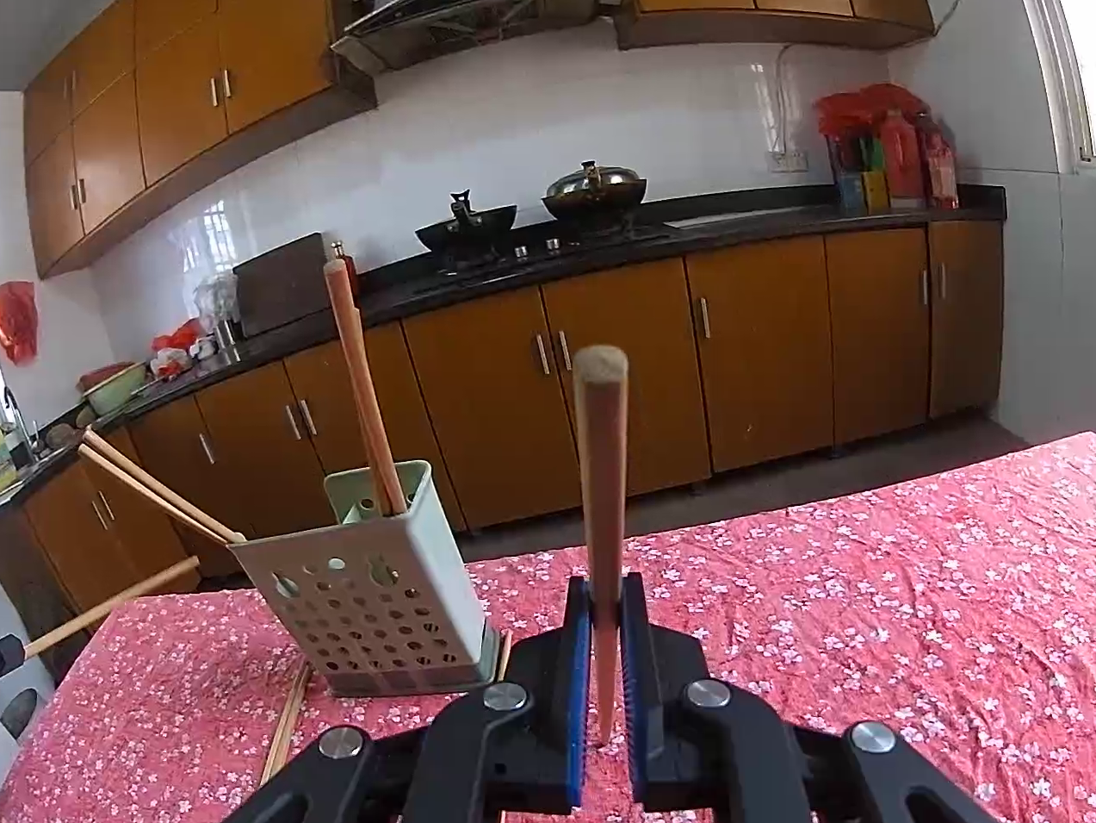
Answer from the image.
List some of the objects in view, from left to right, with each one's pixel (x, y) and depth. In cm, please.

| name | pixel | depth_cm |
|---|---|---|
| red plastic bag | [185, 335] | 156.1 |
| black wok | [468, 230] | 130.0 |
| black gas stove | [529, 246] | 145.2 |
| black wok | [605, 207] | 136.1 |
| red plastic bag | [840, 115] | 143.4 |
| red bottle | [899, 140] | 128.4 |
| red bottle | [940, 160] | 123.0 |

